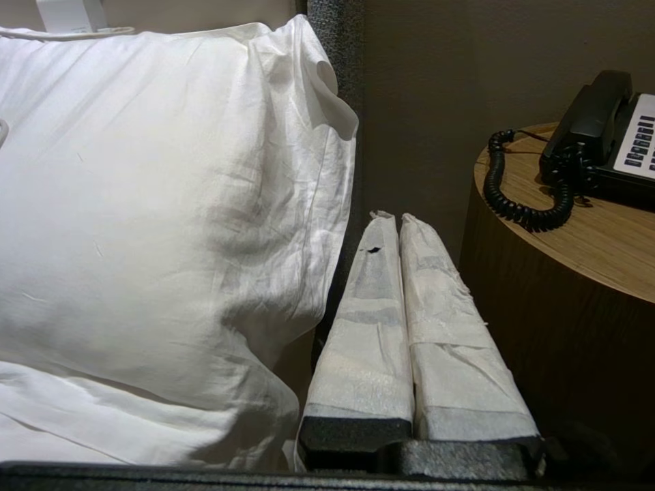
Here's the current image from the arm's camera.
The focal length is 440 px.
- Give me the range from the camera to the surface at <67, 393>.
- approximately 28.0 cm
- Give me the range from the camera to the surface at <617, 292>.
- approximately 32.3 cm
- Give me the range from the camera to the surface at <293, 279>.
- approximately 37.3 cm
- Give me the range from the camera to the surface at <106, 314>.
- approximately 27.9 cm
